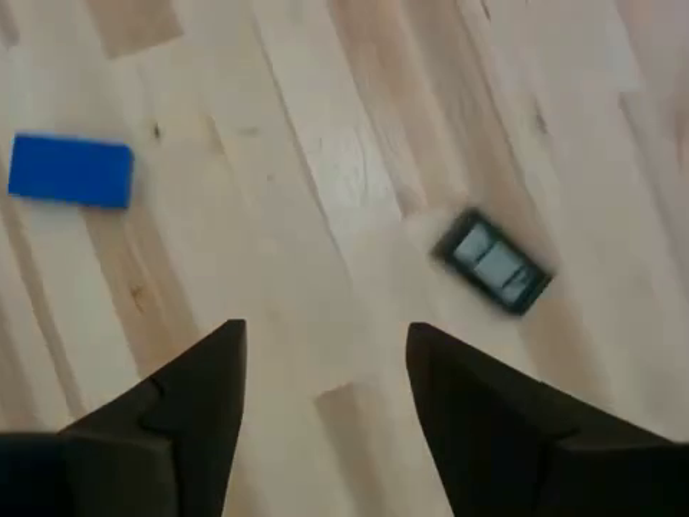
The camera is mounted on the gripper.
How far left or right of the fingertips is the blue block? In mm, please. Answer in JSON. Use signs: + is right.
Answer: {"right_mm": -130}
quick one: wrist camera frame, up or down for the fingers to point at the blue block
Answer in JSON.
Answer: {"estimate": "up"}
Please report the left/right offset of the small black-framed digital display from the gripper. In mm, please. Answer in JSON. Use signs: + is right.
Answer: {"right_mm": 101}
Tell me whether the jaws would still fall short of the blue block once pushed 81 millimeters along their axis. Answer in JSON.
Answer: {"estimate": true}
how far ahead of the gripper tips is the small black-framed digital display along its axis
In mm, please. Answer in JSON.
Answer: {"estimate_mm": 159}
